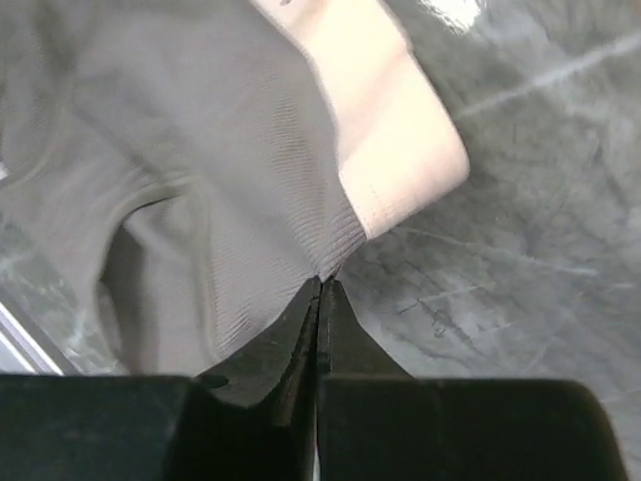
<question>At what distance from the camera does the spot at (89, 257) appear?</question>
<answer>27.4 cm.</answer>
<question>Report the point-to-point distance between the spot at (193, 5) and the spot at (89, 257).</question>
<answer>14.4 cm.</answer>
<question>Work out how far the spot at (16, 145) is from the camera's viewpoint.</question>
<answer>28.4 cm.</answer>
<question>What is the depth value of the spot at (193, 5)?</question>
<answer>22.4 cm.</answer>
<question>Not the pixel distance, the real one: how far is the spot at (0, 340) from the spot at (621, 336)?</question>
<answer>36.4 cm.</answer>
